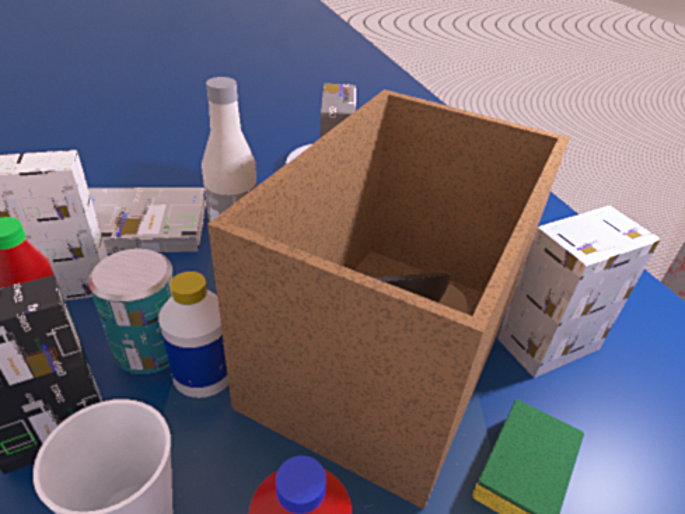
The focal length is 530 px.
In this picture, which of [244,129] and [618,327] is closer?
[618,327]

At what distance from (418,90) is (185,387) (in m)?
0.89

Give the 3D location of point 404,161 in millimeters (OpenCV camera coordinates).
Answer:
(71, -110, 608)

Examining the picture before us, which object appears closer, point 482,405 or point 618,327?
point 482,405

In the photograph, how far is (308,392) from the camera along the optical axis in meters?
0.43

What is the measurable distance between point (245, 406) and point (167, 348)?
3.59 inches

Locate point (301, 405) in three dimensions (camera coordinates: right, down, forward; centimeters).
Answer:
(-3.4, 12.6, 44.5)

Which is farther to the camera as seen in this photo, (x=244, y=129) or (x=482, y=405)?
(x=244, y=129)

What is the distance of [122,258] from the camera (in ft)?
1.66

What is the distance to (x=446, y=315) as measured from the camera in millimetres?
313

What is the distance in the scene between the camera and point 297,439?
1.576 feet

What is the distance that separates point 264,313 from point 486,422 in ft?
0.86

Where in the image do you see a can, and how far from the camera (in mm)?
(133,307), 473 mm

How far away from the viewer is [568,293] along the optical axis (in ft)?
1.61

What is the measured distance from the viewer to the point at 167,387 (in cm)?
52.8

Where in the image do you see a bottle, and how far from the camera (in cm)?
[194,336], 46.4 cm

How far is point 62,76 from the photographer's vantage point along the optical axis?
1.12m

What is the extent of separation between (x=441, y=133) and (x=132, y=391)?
0.41m

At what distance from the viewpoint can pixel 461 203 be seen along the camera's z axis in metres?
0.60

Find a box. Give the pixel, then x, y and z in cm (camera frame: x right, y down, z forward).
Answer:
(9,366), at (-24.6, 8.1, 38.8)

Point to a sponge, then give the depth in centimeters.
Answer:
[530, 468], 44.6 centimeters
